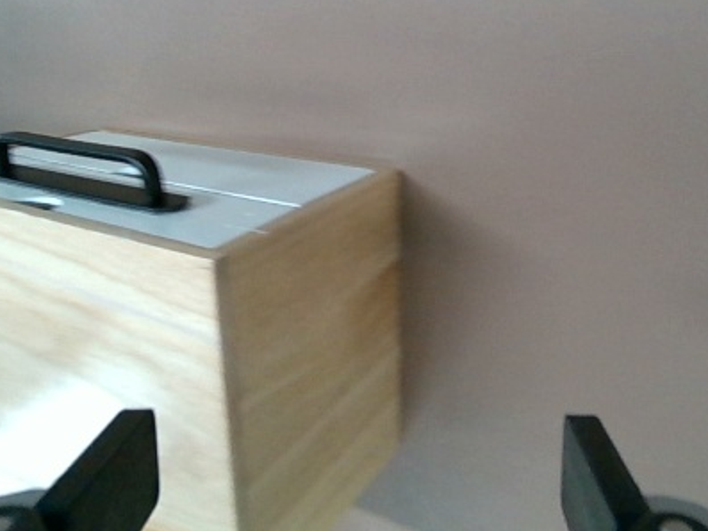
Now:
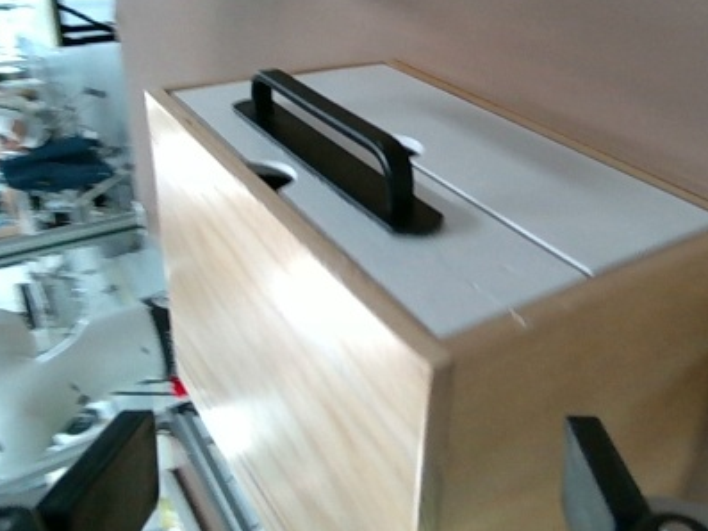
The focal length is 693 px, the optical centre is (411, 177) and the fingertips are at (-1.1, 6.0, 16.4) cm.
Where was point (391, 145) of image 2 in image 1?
[139, 155]
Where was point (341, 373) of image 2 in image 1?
[140, 313]
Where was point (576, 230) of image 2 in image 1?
[283, 190]
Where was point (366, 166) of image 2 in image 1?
[116, 184]
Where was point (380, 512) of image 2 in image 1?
[191, 404]
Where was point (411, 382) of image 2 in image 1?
[200, 279]
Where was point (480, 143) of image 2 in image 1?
[200, 162]
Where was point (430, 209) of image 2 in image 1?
[178, 196]
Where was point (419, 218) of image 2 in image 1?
[171, 204]
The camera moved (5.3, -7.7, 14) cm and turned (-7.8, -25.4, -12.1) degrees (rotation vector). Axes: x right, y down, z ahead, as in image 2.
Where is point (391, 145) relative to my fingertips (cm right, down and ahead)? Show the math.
In image 1: (139, 155)
Lens distortion: small
With the camera's turn undone = (139, 155) rotated by (7.8, 25.4, 12.1) degrees = (475, 41)
Disparity in y = 41 - 145 = -104 px
Pixels from centre = 41 - 177 = -136 px
Depth = (focal length * move down - pixels from centre * move ahead) / disparity = (693 * (-7.7) - (-136) * 14) / (-104) = (-5336.1 - (-1904)) / (-104) = -3432.1 / (-104) = 33.0 cm
Right of the camera = (x - centre x) * depth / focal length = (391 - 411) * 33.0 / 693 = -1.0 cm
Down from the camera = (y - centre y) * depth / focal length = (145 - 177) * 33.0 / 693 = -1.5 cm
Offset = (right, down, depth) - fingertips = (-1.0, -1.5, 33.0) - (-1.1, 6.0, 16.4) = (0.1, -7.5, 16.6) cm
If I closed now, would that point be between the fingertips? no
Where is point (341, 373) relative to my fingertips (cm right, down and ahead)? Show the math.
In image 1: (140, 313)
Lens distortion: small
With the camera's turn undone = (140, 313) rotated by (7.8, 25.4, 12.1) degrees = (449, 187)
Disparity in y = 187 - 373 = -186 px
Pixels from centre = 187 - 177 = 10 px
Depth = (focal length * move down - pixels from centre * move ahead) / disparity = (693 * (-7.7) - 10 * 14) / (-186) = (-5336.1 - 140) / (-186) = -5476.1 / (-186) = 29.4 cm
Right of the camera = (x - centre x) * depth / focal length = (341 - 411) * 29.4 / 693 = -3.0 cm
Down from the camera = (y - centre y) * depth / focal length = (373 - 177) * 29.4 / 693 = 8.3 cm
Offset = (right, down, depth) - fingertips = (-3.0, 8.3, 29.4) - (-1.1, 6.0, 16.4) = (-1.9, 2.3, 13.0) cm
If I closed now, would that point be between the fingertips? no
